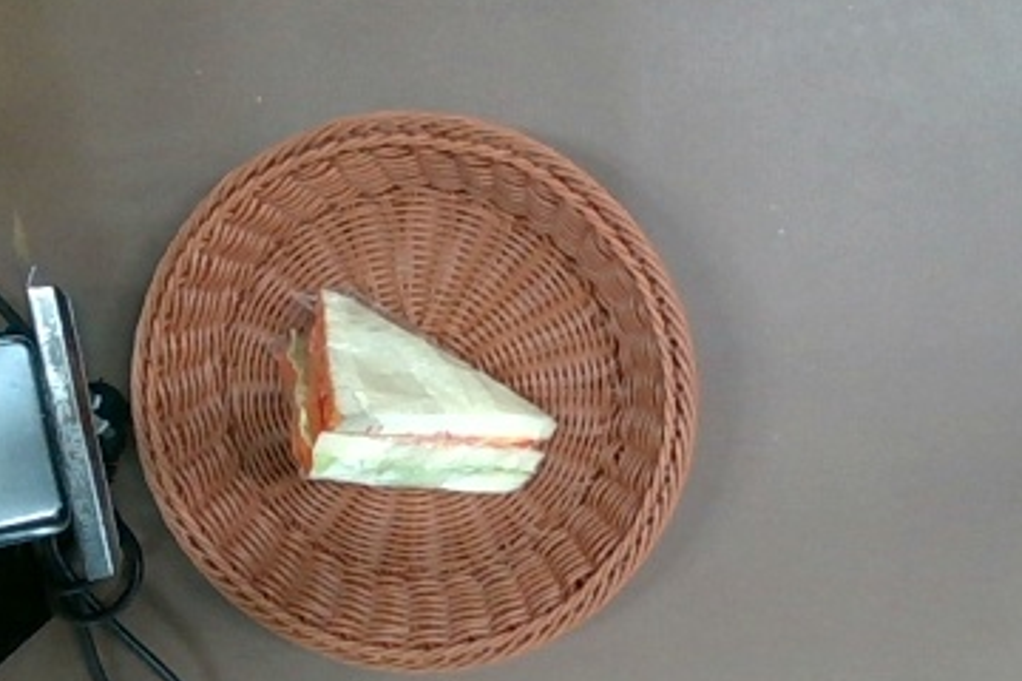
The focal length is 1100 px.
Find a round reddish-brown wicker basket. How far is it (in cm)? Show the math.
Pixel: (455, 225)
Edge pixels: (134, 391), (696, 391)
Size in the image = 696 - 134 = 562 px
Real size ≈ 28.9 cm
Depth = focal length × real size / size in the image = 1100 × 28.9 / 562 = 56.6 cm
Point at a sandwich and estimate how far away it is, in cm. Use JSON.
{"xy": [390, 412], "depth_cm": 50.5}
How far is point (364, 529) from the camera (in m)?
0.622
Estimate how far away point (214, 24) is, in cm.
59.1
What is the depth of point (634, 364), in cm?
58.4
